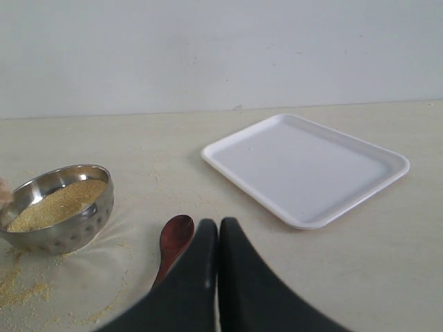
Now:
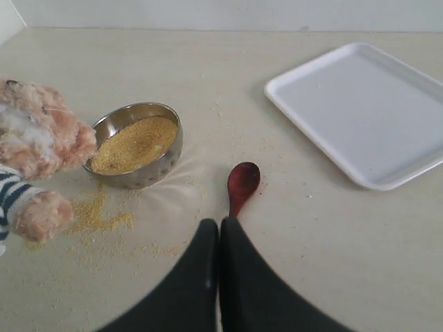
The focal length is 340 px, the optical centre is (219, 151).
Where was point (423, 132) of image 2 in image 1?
[346, 177]
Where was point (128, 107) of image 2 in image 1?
[57, 171]
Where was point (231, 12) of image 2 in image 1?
[171, 95]
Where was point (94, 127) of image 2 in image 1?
[16, 191]
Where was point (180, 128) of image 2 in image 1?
[110, 184]
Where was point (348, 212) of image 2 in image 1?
[284, 254]
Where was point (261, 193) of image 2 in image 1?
hidden
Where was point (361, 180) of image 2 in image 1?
[294, 221]
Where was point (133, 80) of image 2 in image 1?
[71, 157]
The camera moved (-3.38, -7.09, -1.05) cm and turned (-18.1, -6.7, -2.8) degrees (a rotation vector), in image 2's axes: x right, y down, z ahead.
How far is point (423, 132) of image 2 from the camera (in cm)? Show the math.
Same point in image 1: (346, 177)
Lens distortion: small
With the camera's turn undone = (346, 177) rotated by (18.1, 6.7, 2.8) degrees = (399, 74)
Disparity in y = 74 − 132 = -58 px
Pixels from centre = 74 − 151 = -77 px
Depth = (focal length × move down − pixels from centre × move ahead) / disparity = (340 × (-7.09) − (-77) × (-1.05)) / (-58) = (-2410.6 − 80.85) / (-58) = -2491.45 / (-58) = 43.0 cm
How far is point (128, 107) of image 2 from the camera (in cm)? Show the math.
Same point in image 1: (57, 171)
Lens distortion: small
With the camera's turn undone = (57, 171) rotated by (18.1, 6.7, 2.8) degrees = (101, 56)
Disparity in y = 56 − 107 = -51 px
Pixels from centre = 56 − 151 = -95 px
Depth = (focal length × move down − pixels from centre × move ahead) / disparity = (340 × (-7.09) − (-95) × (-1.05)) / (-51) = (-2410.6 − 99.75) / (-51) = -2510.35 / (-51) = 49.2 cm
